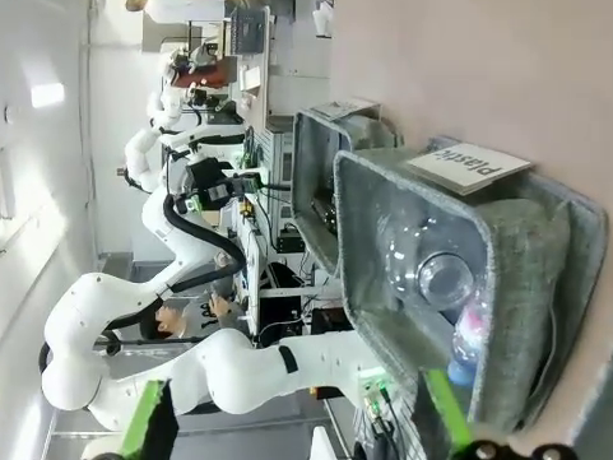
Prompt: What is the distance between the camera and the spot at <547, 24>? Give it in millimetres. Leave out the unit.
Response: 326

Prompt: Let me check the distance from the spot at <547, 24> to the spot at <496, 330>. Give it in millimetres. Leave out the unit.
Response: 257

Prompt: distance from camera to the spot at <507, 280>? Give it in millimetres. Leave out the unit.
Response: 273

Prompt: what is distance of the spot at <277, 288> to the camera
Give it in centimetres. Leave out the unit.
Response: 267.9

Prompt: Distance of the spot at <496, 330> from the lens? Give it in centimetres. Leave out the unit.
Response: 28.3

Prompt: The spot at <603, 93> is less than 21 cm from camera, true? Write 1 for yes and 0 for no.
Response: 0

